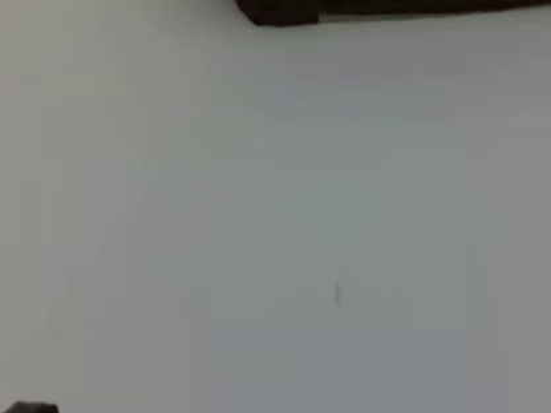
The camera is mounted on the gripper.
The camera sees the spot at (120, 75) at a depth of 20.5 inches.
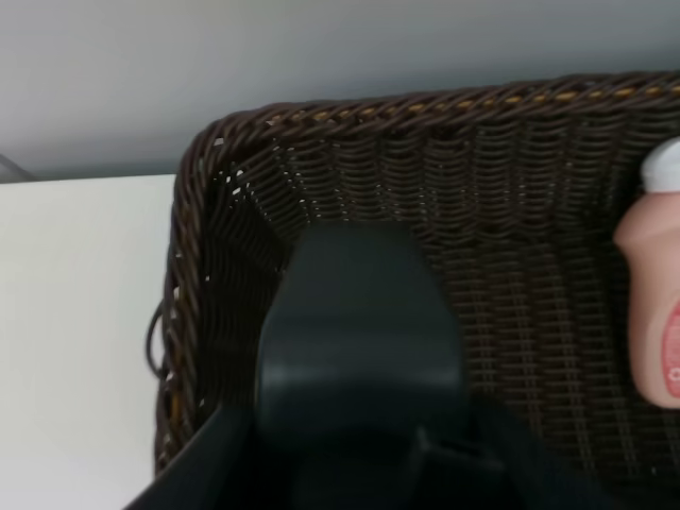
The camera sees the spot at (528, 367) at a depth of 12.2 inches.
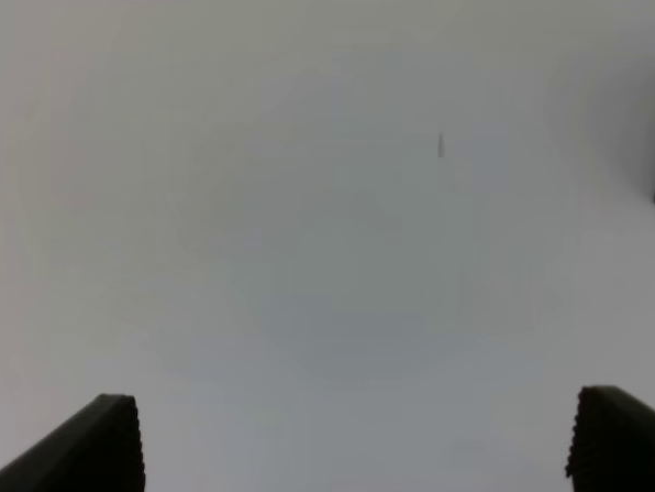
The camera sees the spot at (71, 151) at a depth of 12.6 inches.
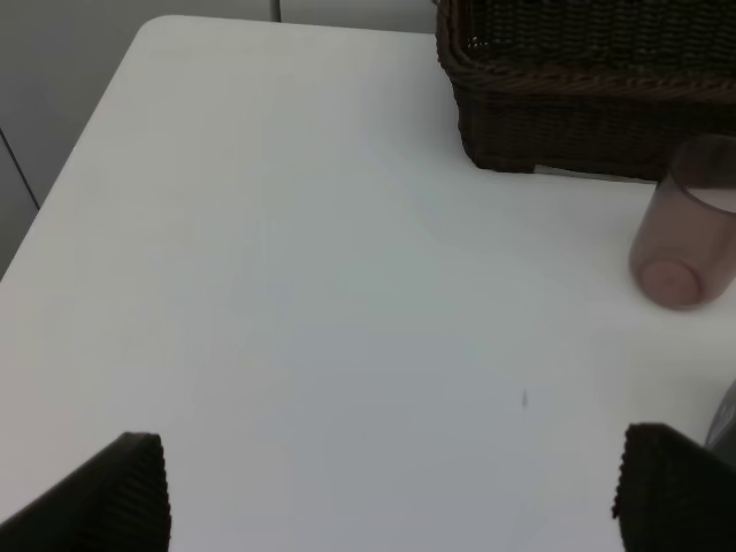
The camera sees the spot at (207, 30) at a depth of 25.3 inches.
